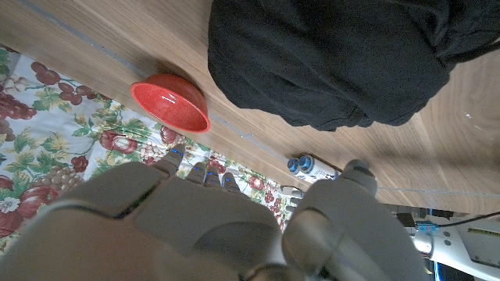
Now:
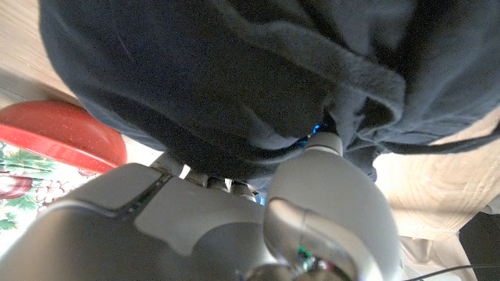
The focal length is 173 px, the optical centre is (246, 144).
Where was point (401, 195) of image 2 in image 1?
[445, 142]
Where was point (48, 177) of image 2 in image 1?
[145, 141]
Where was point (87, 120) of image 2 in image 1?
[188, 85]
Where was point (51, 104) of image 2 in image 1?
[168, 75]
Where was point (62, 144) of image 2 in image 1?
[180, 97]
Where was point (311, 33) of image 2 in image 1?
out of view
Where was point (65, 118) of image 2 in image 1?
[178, 83]
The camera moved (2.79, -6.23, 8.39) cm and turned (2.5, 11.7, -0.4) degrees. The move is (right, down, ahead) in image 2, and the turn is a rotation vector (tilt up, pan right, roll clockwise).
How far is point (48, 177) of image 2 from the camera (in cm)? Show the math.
Match in image 1: (145, 141)
Lens distortion: small
Without the rotation = (145, 141) rotated by (-2.5, -11.7, 0.4) degrees = (90, 148)
Parallax in x = 90 − 48 = 42 px
Pixels from centre = 90 − 246 = -156 px
Depth = (focal length × move right − pixels from centre × move ahead) ÷ parallax = (173 × 2.79 − (-156) × 8.39) ÷ 42 = (482.67 − (-1308.84)) ÷ 42 = 1791.51 ÷ 42 = 42.7 cm
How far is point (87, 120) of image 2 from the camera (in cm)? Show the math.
Match in image 1: (188, 85)
Lens distortion: small
Without the rotation = (188, 85) rotated by (-2.5, -11.7, 0.4) degrees = (147, 88)
Parallax in x = 147 − 87 = 60 px
Pixels from centre = 147 − 246 = -99 px
Depth = (focal length × move right − pixels from centre × move ahead) ÷ parallax = (173 × 2.79 − (-99) × 8.39) ÷ 60 = (482.67 − (-830.61)) ÷ 60 = 1313.28 ÷ 60 = 21.9 cm
